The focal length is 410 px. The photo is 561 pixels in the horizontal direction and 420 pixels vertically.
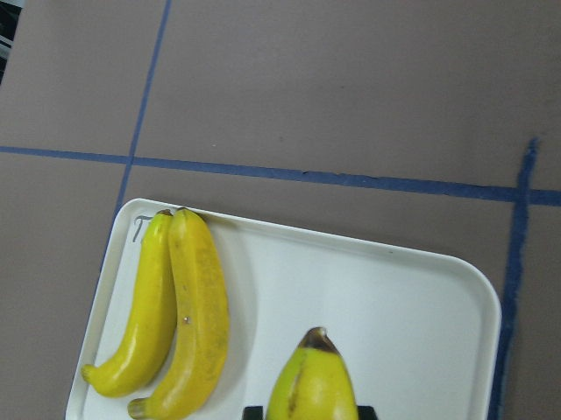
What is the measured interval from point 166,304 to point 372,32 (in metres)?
0.30

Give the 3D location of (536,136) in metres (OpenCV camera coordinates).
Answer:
(0.168, -0.050, 0.267)

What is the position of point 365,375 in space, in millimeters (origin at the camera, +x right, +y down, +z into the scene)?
(60, 116, 290)

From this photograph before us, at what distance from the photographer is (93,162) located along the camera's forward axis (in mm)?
520

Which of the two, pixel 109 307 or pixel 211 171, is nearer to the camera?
pixel 211 171

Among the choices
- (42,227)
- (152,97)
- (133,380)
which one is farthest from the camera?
(42,227)

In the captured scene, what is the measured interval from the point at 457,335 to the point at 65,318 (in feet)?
1.42

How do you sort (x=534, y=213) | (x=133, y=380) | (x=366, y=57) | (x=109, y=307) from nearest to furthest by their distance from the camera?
(x=534, y=213)
(x=366, y=57)
(x=133, y=380)
(x=109, y=307)

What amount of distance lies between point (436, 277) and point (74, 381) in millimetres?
388

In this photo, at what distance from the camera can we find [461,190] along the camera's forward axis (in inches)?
11.19

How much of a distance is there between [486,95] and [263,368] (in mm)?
269

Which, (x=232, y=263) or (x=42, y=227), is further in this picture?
(x=42, y=227)

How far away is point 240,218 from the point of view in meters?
0.37

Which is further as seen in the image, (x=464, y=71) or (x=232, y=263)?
(x=232, y=263)

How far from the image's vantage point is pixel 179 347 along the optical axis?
1.118ft

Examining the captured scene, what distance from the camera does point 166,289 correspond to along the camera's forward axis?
0.37 meters

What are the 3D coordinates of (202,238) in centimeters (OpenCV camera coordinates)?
(-7.1, 2.4, 36.9)

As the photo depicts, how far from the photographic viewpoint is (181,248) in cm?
36.2

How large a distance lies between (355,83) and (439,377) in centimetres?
23.5

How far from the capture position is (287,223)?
1.158 feet

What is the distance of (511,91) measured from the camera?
0.28 metres

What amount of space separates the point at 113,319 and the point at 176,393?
14.2cm

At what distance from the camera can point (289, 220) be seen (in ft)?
1.16
